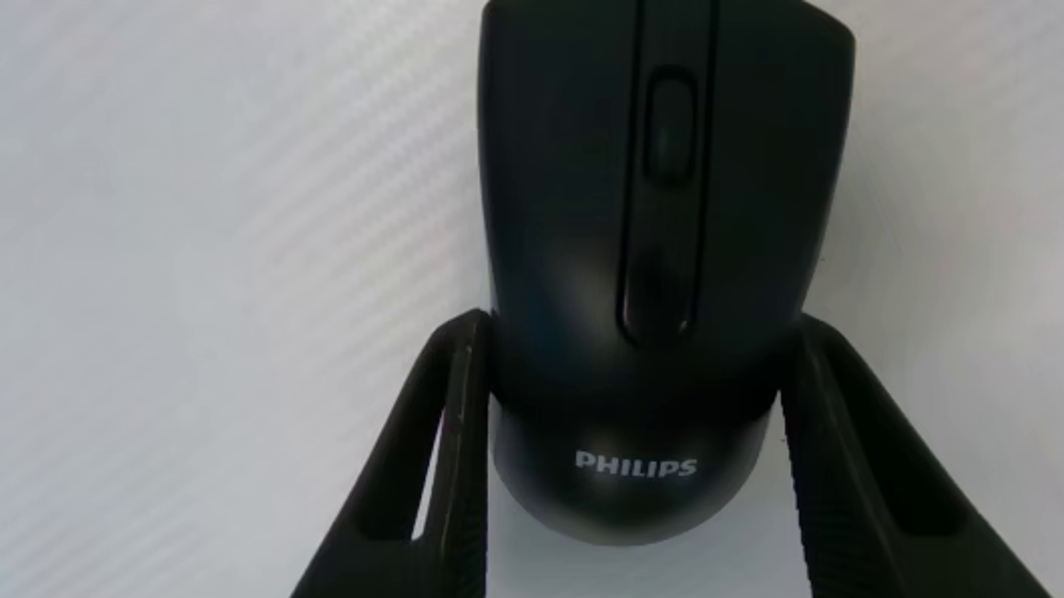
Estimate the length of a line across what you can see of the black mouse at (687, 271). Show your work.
True size ~ 4.9 cm
Edge pixels: (492, 271), (812, 271)
Size in the image = 812 - 492 = 320 px
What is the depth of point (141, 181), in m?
0.122
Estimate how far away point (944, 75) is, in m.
0.117
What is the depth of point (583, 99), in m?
0.090
